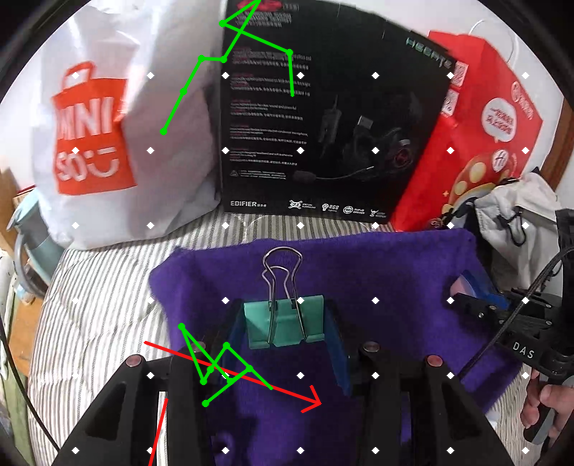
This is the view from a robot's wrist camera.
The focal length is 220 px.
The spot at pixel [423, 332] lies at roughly 6.7 inches from the camera.
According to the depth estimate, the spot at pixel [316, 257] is 7.4 inches from the camera.
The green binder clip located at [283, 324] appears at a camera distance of 4.3 inches.
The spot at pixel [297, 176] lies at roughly 8.3 inches from the camera.
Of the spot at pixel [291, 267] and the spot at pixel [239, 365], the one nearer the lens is the spot at pixel [239, 365].
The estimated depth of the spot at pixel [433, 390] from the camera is 1.8 inches.
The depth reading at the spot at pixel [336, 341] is 3.2 inches.
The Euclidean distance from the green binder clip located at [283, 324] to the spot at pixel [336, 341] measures 1.3 inches.
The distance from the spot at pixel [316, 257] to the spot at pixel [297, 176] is 3.3 inches.
